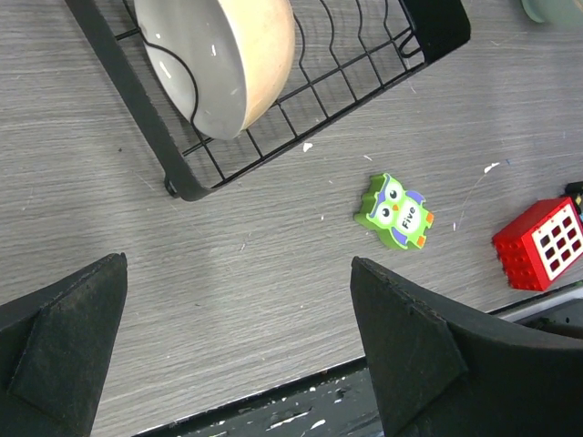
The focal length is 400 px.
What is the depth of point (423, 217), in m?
0.362
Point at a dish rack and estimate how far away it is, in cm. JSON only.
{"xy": [368, 41], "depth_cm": 36.1}
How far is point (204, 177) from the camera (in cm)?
30.6
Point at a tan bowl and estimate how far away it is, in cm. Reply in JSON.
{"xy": [229, 36], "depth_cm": 19.3}
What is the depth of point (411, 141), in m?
0.388
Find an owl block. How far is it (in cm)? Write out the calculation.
Position in the image: (393, 214)
Opposite edges: (364, 194), (424, 233)
Span in the image = √((424 - 364)² + (233 - 194)²) = 72 px
Real span ≈ 6.8 cm
Distance from the camera = focal length × real span / span in the image = 400 × 6.8 / 72 = 37.8 cm
